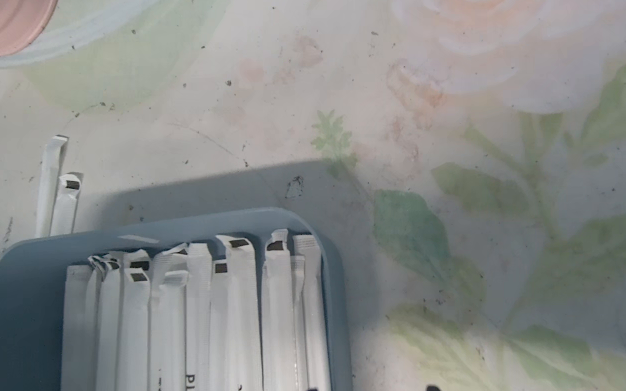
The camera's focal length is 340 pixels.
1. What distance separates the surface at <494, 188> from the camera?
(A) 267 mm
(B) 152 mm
B
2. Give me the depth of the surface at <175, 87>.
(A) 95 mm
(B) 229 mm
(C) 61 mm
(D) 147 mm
B
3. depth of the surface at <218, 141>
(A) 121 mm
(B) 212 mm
B
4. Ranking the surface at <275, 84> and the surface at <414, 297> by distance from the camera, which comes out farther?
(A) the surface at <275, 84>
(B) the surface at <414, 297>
A
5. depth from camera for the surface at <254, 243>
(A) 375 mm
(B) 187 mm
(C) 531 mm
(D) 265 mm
B
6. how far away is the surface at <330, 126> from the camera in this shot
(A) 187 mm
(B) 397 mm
A
